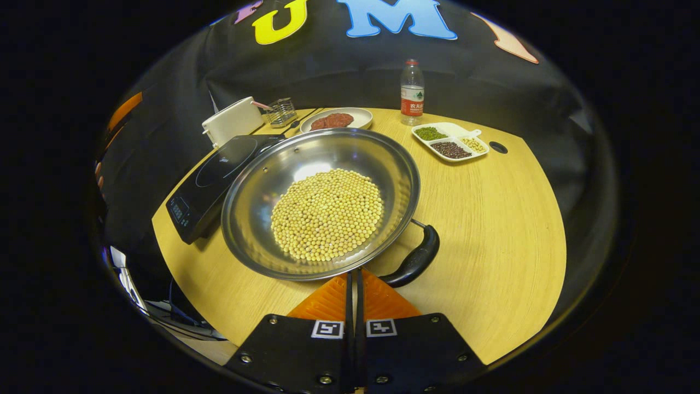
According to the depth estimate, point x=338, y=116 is 466 millimeters from the camera.
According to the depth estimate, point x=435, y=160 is 318 millimeters from the camera.
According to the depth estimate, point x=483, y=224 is 208 millimeters from the camera.
